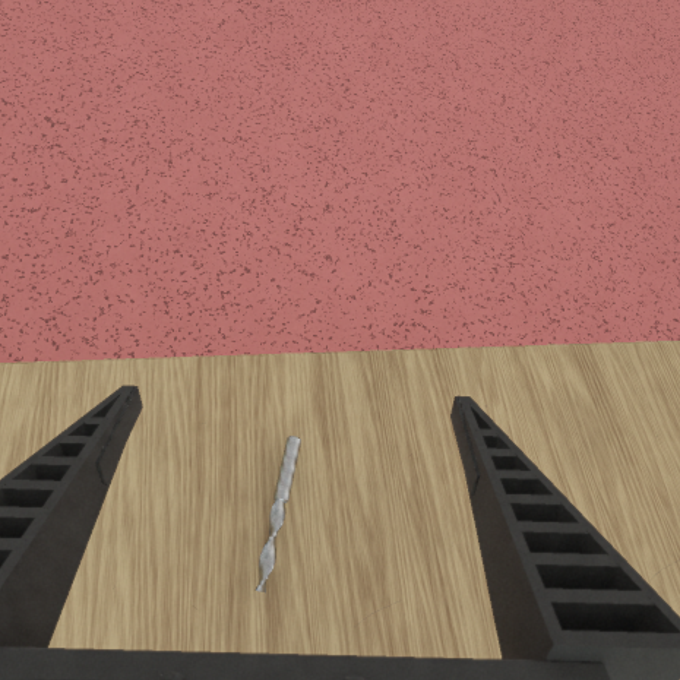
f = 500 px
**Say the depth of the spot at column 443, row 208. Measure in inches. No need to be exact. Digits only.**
49

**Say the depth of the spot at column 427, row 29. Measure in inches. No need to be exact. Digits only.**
63

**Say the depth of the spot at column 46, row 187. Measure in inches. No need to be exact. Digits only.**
41

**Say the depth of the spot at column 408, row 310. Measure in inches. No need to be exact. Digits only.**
43

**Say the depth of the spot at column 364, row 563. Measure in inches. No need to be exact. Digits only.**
10

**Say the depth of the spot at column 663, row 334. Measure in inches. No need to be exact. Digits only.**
47

